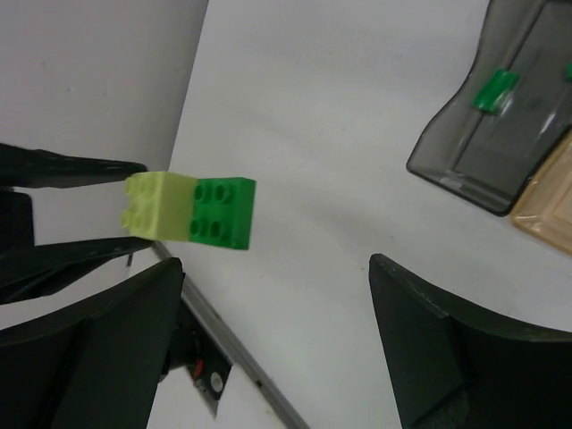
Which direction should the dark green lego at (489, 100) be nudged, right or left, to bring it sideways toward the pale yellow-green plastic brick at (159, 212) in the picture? Left
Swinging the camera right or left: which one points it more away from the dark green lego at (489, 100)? Left
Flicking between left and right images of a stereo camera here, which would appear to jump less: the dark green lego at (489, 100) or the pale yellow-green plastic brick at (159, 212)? The dark green lego
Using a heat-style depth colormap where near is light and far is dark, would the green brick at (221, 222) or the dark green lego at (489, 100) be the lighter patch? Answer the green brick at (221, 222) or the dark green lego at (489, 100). The green brick
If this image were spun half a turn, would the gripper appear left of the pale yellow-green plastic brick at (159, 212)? Yes
